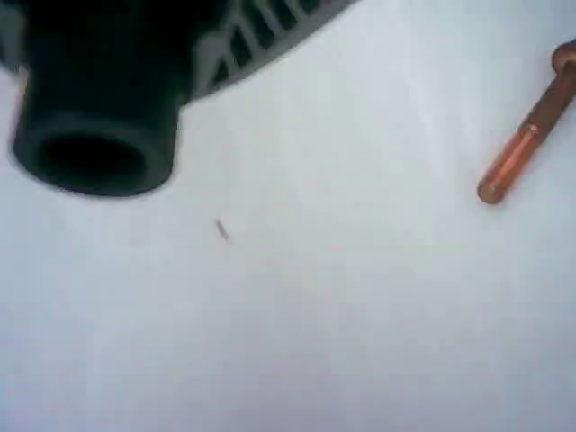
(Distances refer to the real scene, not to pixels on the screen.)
distance from the spot at pixel column 517, row 120 to the spot at pixel column 508, row 130: 7 millimetres
the spot at pixel column 508, row 130 depth: 221 millimetres
measured depth of the spot at pixel column 517, row 120: 219 millimetres
